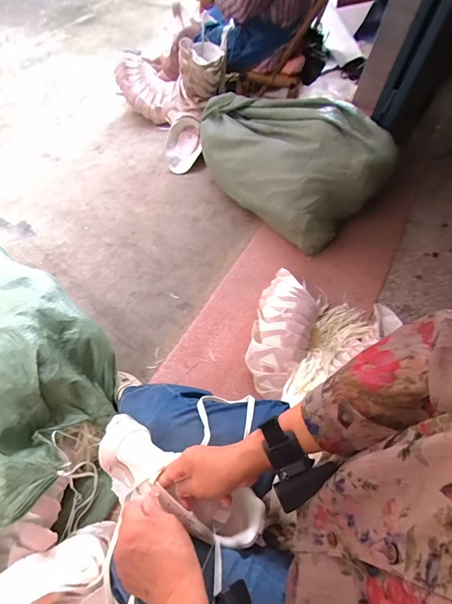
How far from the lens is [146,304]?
1096 millimetres

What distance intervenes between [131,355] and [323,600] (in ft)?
2.663

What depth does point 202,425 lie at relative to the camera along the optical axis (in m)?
0.449

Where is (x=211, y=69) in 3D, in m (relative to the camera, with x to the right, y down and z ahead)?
(-0.059, -0.970, 1.346)

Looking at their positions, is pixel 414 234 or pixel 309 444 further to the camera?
pixel 414 234

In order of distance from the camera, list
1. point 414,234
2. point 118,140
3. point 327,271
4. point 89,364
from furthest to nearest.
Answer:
point 118,140, point 414,234, point 327,271, point 89,364

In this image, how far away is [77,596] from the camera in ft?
1.742

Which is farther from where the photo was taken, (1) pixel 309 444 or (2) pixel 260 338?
(2) pixel 260 338

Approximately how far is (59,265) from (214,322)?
2.114 feet

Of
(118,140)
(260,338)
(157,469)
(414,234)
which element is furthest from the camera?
(118,140)

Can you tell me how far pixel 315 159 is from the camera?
3.432ft

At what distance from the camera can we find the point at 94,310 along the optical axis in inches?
42.49

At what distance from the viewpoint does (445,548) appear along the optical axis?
196mm

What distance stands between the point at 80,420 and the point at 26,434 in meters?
0.113

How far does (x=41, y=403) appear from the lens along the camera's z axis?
2.280ft

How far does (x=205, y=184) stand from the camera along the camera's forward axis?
4.736 ft

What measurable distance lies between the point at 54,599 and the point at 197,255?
1001mm

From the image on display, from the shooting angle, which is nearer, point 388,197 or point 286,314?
point 286,314

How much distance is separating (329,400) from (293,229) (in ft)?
2.954

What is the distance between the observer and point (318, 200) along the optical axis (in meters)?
1.075

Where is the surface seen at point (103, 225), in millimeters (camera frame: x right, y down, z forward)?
(-498, -309, 1295)

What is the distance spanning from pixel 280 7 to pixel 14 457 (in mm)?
1726

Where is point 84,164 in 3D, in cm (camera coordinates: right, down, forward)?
(-69.4, -66.9, 157.0)
